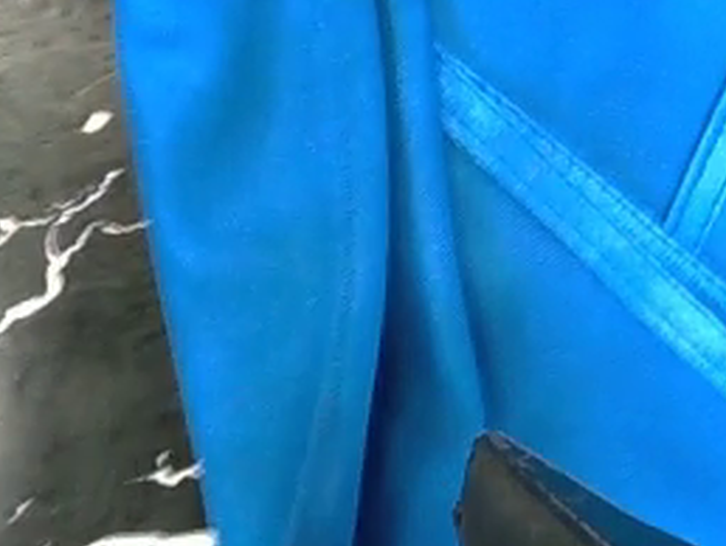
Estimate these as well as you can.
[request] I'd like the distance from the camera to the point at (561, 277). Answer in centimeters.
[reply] 19.5 cm.
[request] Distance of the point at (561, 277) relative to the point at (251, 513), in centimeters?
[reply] It's about 6.6 cm.
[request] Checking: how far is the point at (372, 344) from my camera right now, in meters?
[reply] Approximately 0.179 m.
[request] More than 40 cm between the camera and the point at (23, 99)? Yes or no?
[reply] no
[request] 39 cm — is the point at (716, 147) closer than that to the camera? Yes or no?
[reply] yes
